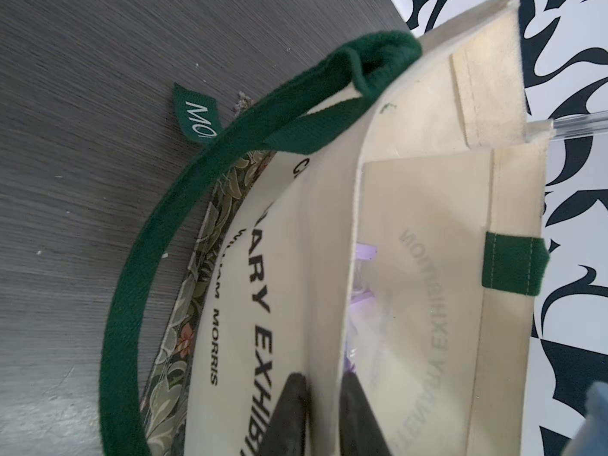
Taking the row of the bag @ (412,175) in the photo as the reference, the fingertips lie below it.
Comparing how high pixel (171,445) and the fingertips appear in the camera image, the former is lower.
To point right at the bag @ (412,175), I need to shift 8.2 cm right and 1.8 cm up.
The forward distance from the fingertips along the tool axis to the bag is 16.7 cm.
